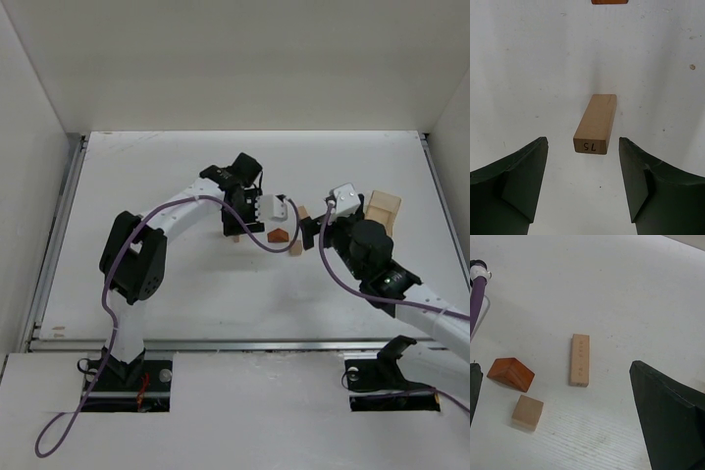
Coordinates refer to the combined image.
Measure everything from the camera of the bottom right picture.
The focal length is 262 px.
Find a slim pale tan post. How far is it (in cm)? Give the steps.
Position in the image: (579, 360)
Edges: (578, 386), (581, 334)
Size in pixels = √((581 - 578)² + (386 - 334)²) = 52 px
Real size ≈ 7.6 cm
Distance from the camera = focal length × real size / size in pixels = 262 × 7.6 / 52 = 38.3 cm
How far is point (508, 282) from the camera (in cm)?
43.7
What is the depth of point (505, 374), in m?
0.326
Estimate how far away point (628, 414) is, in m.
0.347
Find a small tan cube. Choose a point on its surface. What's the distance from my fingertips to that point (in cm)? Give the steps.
Where the fingertips would meet: at (555, 367), depth ≈ 14.9 cm
Small tan cube: at (527, 412), depth ≈ 30.5 cm
Ahead = object depth - fingertip depth = 30.5 - 14.9 = 15.6 cm
Right of the fingertips ≈ -3.8 cm
Down from the fingertips ≈ 7.3 cm
Straight-line distance = √(ahead² + right² + down²) = √(15.6² + (-3.8)² + 7.3²) = 17.6 cm
